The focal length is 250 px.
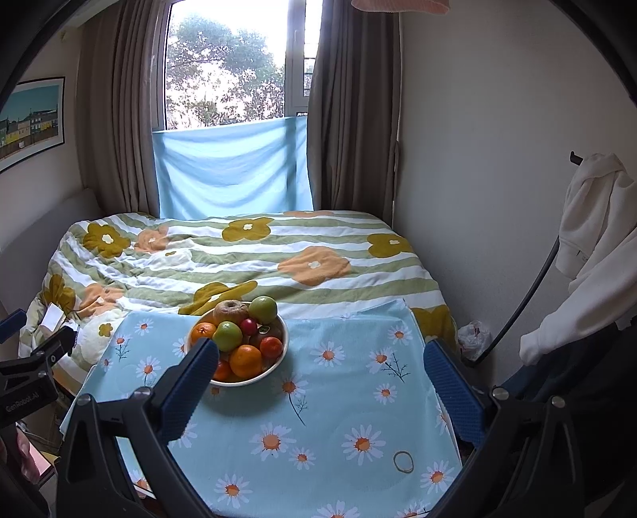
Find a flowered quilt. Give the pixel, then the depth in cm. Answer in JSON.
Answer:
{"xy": [247, 259], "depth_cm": 102.8}

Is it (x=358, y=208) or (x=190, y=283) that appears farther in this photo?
(x=358, y=208)

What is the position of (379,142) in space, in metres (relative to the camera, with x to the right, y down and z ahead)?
(0.380, -0.816, 1.355)

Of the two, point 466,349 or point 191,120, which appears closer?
point 466,349

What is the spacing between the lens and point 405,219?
1.396m

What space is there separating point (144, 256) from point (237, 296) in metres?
0.698

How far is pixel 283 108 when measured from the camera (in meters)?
1.350

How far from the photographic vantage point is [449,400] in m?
0.085

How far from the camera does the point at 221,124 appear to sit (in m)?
1.330

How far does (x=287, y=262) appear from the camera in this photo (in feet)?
3.336

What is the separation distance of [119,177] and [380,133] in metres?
1.748

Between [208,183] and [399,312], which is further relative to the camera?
[208,183]

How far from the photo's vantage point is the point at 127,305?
770mm

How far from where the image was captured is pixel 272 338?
15.73 inches

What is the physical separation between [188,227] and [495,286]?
1.485 metres

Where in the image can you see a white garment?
[593, 239]

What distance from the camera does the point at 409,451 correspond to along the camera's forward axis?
0.275m

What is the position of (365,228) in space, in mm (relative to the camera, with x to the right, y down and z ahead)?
(250, -239, 1302)

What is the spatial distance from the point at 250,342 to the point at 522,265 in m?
0.807
